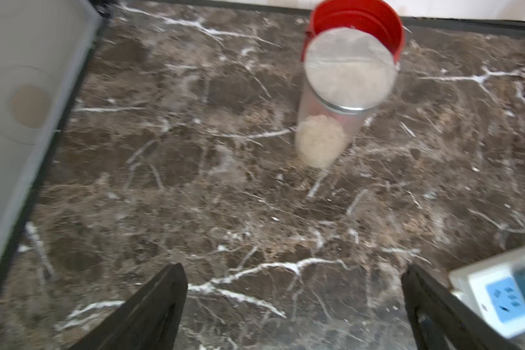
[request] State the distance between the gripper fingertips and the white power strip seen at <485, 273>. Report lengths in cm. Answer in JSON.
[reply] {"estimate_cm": 26.7}
